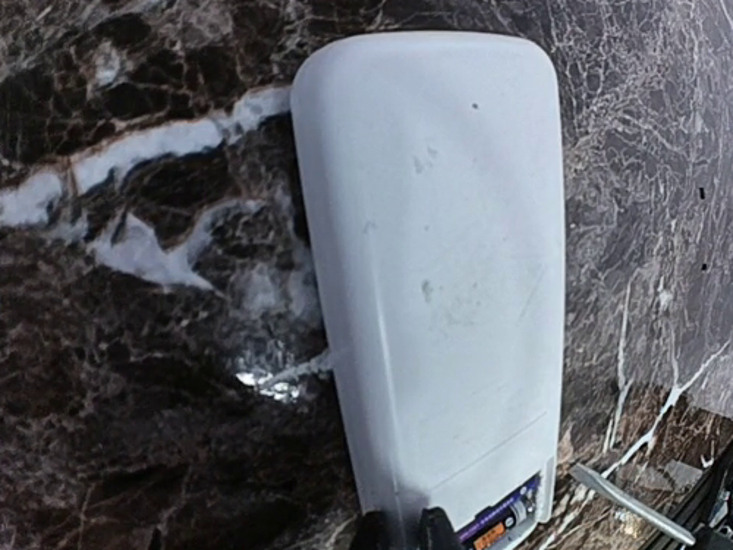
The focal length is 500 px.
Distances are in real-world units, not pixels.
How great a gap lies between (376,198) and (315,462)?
0.057 metres

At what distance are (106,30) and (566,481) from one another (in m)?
0.187

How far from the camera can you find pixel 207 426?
0.083 m

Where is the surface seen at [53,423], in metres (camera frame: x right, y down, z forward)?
(-0.050, 0.024, 0.067)

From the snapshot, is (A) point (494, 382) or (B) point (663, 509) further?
(B) point (663, 509)

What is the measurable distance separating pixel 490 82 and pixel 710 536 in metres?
0.135

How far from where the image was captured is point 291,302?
0.088 m

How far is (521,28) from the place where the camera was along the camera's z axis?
10.8 centimetres

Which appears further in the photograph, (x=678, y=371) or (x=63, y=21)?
(x=678, y=371)

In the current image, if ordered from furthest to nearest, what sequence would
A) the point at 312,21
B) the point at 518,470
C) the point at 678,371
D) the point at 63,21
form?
the point at 678,371, the point at 518,470, the point at 312,21, the point at 63,21

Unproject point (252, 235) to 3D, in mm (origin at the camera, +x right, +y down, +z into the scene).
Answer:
(-19, -6, 82)

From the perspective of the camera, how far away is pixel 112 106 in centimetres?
6.5

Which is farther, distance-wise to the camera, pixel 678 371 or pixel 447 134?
pixel 678 371

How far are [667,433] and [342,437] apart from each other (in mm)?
208

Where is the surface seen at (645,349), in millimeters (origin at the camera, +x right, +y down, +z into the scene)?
(112, 31, 180)

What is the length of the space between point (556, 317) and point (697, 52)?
0.168 m

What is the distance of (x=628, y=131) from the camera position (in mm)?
144

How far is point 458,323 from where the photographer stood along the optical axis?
0.085 m

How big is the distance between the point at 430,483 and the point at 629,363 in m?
0.120

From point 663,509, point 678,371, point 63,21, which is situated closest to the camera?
point 63,21

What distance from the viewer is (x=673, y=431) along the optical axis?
0.227 meters

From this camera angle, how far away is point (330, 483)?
10.1 cm

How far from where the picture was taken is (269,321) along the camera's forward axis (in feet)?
0.284
